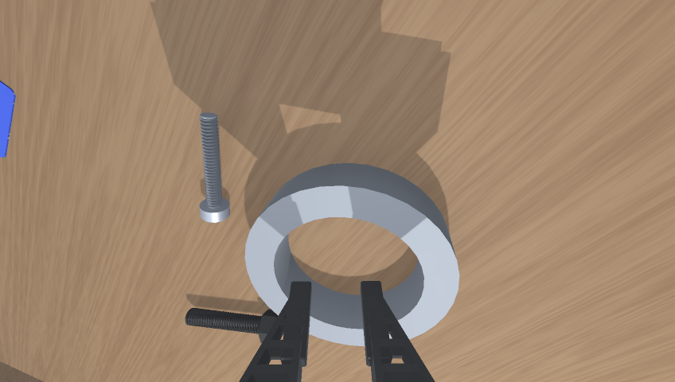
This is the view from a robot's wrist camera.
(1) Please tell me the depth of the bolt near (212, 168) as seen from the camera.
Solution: ~139 millimeters
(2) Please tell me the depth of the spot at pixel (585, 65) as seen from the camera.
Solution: ~103 millimeters
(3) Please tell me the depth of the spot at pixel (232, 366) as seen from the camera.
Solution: ~250 millimeters
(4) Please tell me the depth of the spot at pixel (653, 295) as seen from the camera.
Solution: ~145 millimeters
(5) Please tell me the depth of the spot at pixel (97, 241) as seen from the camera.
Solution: ~198 millimeters
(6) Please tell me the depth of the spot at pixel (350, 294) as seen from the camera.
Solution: ~181 millimeters
